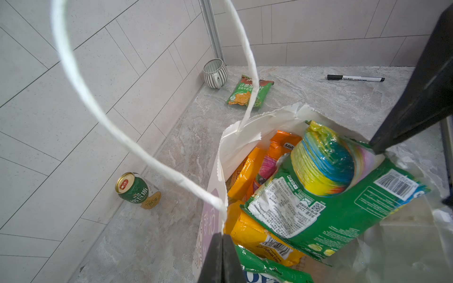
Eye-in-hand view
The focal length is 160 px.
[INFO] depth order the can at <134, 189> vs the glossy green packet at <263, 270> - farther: the can
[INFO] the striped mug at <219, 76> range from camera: 0.637 m
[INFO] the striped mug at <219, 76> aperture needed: 0.097 m
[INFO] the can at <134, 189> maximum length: 0.120 m
